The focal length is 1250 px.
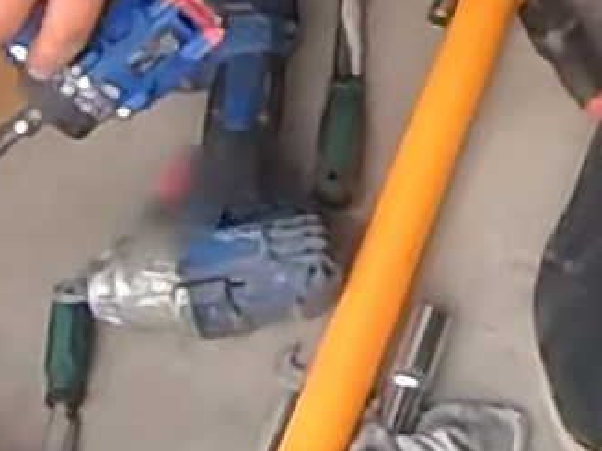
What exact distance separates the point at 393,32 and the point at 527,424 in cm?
27.0

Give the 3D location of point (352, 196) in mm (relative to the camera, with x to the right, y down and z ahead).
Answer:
(30, -17, 722)

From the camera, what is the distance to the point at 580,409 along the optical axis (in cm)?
63.6

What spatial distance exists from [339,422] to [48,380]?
0.532 feet

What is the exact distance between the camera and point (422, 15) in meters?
0.793

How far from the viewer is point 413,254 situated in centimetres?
68.5

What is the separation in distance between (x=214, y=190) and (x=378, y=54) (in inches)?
6.20

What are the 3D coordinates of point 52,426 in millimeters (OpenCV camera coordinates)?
(-132, 107, 670)

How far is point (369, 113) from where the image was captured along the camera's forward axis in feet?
2.474

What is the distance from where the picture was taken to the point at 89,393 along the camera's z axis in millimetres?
682

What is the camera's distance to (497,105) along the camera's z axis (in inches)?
29.59

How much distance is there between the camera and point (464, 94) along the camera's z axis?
0.726m

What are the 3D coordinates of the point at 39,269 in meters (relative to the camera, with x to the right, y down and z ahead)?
(-0.151, 0.026, 0.732)

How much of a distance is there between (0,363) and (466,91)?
308mm

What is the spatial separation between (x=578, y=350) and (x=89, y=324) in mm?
267

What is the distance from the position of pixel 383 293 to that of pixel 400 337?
26 millimetres

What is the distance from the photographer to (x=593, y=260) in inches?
25.79

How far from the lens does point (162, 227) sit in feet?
2.204
